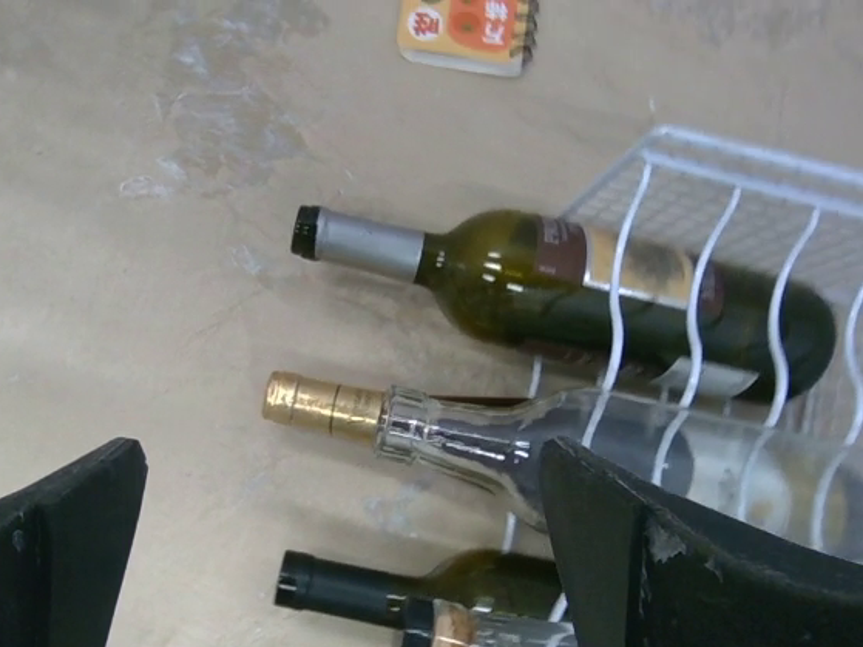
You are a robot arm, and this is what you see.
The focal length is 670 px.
* **gap fingertips the bottle at column 514, row 270:** 21.8 centimetres.
* **distance, fingertips to the small orange spiral notebook:** 36.5 centimetres.
